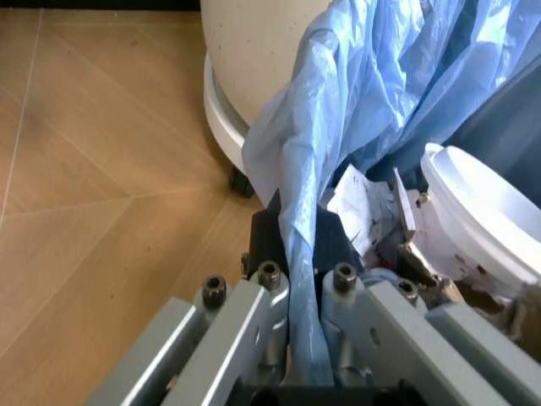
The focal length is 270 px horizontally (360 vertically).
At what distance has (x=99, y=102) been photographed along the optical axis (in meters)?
0.556

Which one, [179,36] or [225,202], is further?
[179,36]

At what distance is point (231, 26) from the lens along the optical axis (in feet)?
1.106

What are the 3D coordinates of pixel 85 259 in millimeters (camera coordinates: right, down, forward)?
(-287, 65, 430)

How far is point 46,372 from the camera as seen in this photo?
36.7 cm

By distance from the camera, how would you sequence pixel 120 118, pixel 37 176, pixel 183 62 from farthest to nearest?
1. pixel 183 62
2. pixel 120 118
3. pixel 37 176

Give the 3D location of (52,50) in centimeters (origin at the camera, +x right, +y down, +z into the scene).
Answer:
(-46.6, -25.0, 59.1)

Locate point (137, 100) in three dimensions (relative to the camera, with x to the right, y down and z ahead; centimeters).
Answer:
(-27.5, -16.5, 57.7)

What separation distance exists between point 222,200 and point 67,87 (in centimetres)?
37.0

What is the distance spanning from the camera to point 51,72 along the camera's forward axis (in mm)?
566

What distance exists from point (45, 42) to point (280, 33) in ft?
1.954

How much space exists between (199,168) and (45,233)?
0.856 feet

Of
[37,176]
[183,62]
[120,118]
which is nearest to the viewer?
[37,176]

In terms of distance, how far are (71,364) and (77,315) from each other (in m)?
0.049

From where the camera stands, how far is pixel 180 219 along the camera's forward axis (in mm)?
491

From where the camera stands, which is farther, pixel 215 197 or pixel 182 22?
pixel 182 22

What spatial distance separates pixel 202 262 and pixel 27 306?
248 mm

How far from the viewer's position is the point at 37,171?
0.474m

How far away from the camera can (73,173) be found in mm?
484

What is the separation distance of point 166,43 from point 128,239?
396 mm

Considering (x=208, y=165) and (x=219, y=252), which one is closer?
(x=219, y=252)

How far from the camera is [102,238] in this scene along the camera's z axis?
44.8cm

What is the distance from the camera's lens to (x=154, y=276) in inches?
17.44
